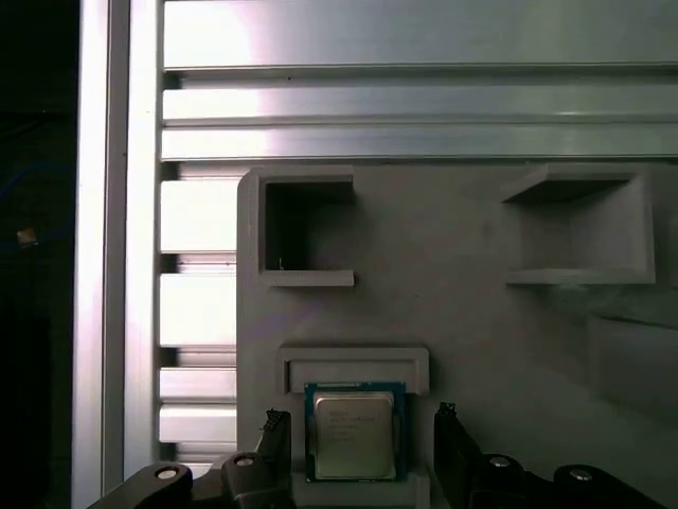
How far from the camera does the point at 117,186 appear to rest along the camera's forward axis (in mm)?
179

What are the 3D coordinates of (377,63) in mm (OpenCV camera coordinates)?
(16, -84, 178)

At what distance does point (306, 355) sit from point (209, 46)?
0.450 ft

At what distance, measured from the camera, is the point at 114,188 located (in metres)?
0.18

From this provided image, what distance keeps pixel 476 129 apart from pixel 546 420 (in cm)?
12.1

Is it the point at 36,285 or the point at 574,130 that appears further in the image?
the point at 36,285

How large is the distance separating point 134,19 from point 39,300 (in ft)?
3.69

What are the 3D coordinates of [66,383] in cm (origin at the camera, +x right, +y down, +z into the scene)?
(-68.9, 31.2, 104.5)

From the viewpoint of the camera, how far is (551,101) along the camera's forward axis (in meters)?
0.18

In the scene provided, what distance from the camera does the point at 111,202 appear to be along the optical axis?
17.7cm

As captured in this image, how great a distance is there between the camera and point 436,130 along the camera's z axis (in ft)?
0.58

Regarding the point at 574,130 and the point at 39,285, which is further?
the point at 39,285

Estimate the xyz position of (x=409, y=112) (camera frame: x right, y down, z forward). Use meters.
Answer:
(0.030, -0.062, 0.177)

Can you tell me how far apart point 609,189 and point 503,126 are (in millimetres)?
52

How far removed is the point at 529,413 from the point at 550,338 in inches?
1.20

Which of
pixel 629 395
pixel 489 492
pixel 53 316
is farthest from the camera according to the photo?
pixel 53 316

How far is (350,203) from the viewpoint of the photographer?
0.17 meters

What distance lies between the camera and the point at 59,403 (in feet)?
3.42

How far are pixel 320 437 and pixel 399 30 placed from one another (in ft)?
0.55

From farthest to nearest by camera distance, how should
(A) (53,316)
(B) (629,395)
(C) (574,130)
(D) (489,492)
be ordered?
1. (A) (53,316)
2. (C) (574,130)
3. (B) (629,395)
4. (D) (489,492)

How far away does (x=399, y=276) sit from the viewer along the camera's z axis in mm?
168

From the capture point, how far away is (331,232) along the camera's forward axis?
0.17 metres
